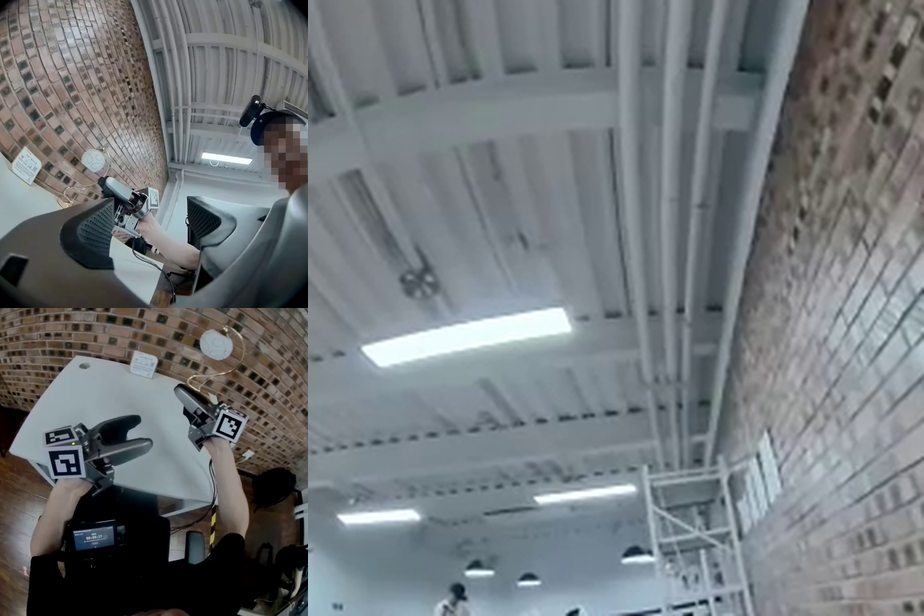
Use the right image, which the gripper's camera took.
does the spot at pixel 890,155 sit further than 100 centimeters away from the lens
No.
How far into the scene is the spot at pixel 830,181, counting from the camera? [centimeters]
94.8
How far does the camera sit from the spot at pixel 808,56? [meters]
1.077
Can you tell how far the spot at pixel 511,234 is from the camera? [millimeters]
2664
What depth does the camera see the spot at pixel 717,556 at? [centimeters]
276.1
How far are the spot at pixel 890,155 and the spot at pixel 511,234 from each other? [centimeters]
229.9
